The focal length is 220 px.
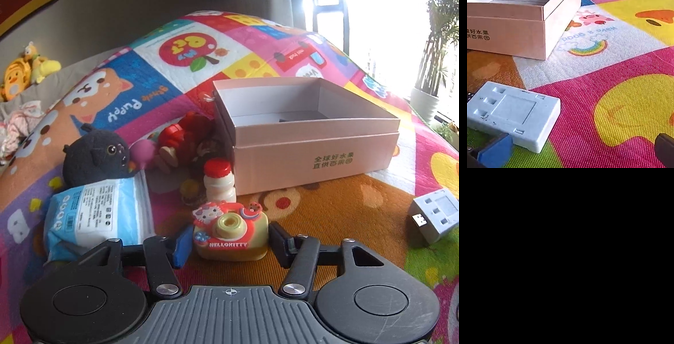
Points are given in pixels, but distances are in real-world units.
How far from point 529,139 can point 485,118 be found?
4.2 cm

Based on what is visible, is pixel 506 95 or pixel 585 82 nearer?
pixel 506 95

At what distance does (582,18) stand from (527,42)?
142mm

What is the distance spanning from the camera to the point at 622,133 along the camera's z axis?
17.4 cm

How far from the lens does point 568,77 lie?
231 millimetres

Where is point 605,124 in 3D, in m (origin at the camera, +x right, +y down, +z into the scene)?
(0.029, 0.035, 0.181)

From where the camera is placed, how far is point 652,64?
0.241 m

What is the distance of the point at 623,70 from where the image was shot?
0.236m

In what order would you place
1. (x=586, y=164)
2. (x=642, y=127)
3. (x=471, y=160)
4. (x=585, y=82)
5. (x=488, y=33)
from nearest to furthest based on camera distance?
(x=471, y=160) < (x=586, y=164) < (x=642, y=127) < (x=585, y=82) < (x=488, y=33)

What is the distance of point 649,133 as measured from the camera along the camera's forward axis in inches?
6.79

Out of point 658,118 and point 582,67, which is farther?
point 582,67

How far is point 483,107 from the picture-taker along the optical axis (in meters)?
0.172

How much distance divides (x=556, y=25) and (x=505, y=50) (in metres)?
0.071

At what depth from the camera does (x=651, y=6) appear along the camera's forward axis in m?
0.414

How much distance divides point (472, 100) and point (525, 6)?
111 mm

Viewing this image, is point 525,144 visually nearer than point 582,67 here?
Yes

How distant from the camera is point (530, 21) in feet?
0.742

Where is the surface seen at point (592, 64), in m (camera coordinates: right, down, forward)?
(0.025, -0.023, 0.247)

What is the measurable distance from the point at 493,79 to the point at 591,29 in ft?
0.530

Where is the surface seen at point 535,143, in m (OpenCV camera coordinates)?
(-0.025, 0.042, 0.150)

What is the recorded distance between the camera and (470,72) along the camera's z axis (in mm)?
237

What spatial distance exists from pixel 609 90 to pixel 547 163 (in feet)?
0.325

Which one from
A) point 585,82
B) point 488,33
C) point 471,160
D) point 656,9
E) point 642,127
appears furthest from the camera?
point 656,9
